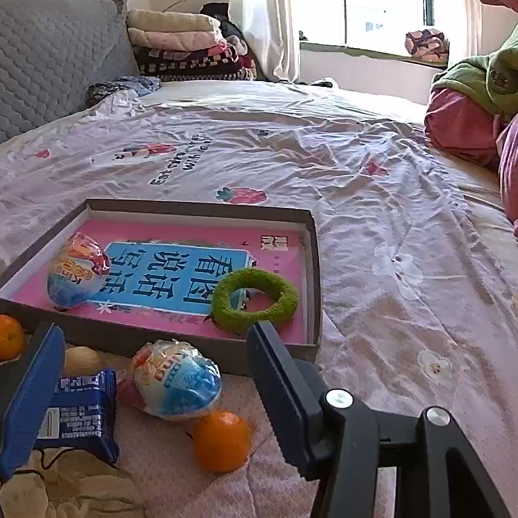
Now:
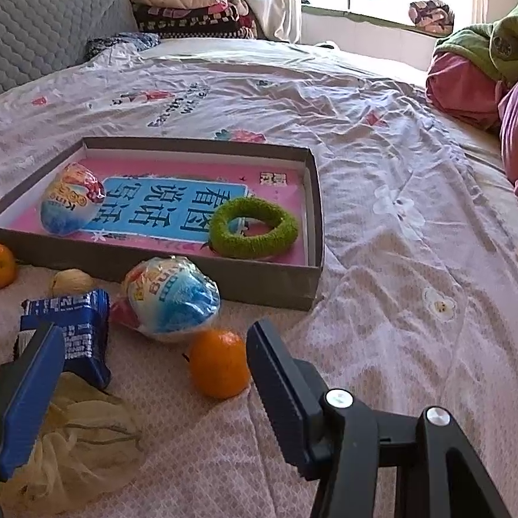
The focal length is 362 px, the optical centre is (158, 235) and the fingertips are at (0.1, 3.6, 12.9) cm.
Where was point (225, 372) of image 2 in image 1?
[226, 449]
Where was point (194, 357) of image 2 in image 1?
[197, 436]
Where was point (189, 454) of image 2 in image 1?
out of view
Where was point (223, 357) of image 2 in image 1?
[224, 437]
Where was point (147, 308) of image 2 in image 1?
[153, 392]
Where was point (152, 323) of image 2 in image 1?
[157, 405]
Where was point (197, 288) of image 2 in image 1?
[199, 375]
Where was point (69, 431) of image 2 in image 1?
[81, 502]
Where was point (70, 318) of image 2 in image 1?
[80, 398]
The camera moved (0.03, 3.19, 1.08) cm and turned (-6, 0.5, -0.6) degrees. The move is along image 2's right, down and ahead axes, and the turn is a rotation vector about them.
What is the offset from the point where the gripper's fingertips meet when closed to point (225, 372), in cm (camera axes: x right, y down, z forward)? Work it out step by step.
In image 1: (226, 449)
Lens distortion: too large to triangulate
Estimated depth ≈ 17.8 cm
Right of the camera ≈ 3.5 cm
Down from the camera ≈ 7.2 cm
From the fingertips = (right, down, depth) - fingertips = (3.5, 7.2, 17.8) - (0.1, 3.6, 12.9) = (3.4, 3.6, 4.9) cm
Between the fingers? no
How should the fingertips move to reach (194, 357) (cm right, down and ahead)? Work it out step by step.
In image 1: (197, 436)
Lens distortion: too large to triangulate
Estimated depth ≈ 18.8 cm
Right of the camera ≈ 2.0 cm
Down from the camera ≈ 6.7 cm
From the fingertips = (right, down, depth) - fingertips = (2.0, 6.7, 18.8) - (0.1, 3.6, 12.9) = (1.9, 3.1, 5.9) cm
Between the fingers? no
